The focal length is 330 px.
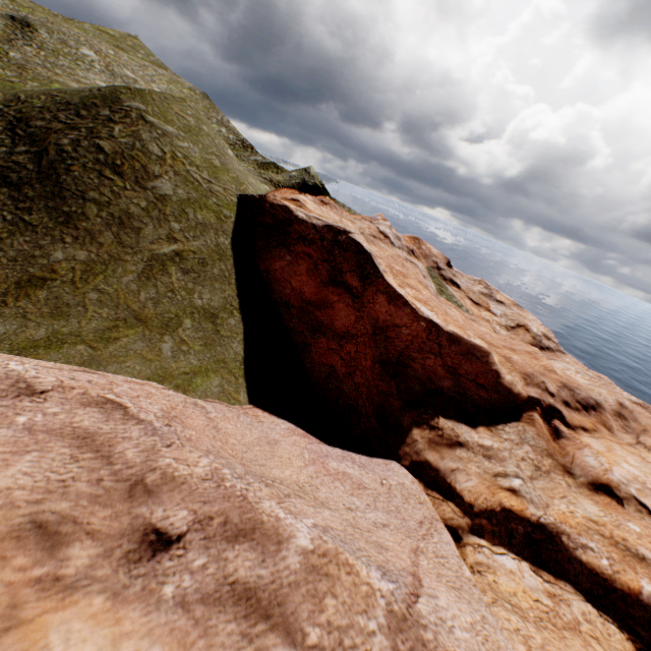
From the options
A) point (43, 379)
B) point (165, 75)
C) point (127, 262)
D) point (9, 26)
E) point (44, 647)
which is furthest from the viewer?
point (165, 75)

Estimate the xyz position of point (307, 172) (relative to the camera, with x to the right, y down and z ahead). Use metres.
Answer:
(-2.39, -20.58, 43.75)

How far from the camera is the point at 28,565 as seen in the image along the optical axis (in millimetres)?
8148

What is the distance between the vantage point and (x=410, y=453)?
62.4 feet

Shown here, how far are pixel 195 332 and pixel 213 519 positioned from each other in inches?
418

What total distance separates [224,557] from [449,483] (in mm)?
13280

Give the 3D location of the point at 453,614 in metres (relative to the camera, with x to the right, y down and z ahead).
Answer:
(3.96, 8.97, 10.09)

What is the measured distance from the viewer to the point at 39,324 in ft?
46.9

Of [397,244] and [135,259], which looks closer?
[135,259]

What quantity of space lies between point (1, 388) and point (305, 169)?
41.1 meters

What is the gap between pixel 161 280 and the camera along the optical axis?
60.0ft

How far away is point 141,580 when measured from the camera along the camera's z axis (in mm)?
8648

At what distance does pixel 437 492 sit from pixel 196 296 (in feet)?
57.7

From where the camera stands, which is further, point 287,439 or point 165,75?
point 165,75

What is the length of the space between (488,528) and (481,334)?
16.7 meters

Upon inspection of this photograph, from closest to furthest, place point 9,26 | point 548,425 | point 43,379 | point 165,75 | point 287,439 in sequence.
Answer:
point 43,379 → point 287,439 → point 548,425 → point 9,26 → point 165,75

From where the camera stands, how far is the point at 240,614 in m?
8.38

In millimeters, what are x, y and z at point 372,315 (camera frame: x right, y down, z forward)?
(3027, -618, 20828)

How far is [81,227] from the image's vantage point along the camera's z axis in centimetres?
1702

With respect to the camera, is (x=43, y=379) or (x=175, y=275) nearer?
(x=43, y=379)

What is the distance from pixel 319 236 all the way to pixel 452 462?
53.8 ft

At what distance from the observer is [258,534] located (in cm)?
988

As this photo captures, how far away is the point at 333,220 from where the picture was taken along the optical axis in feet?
91.0
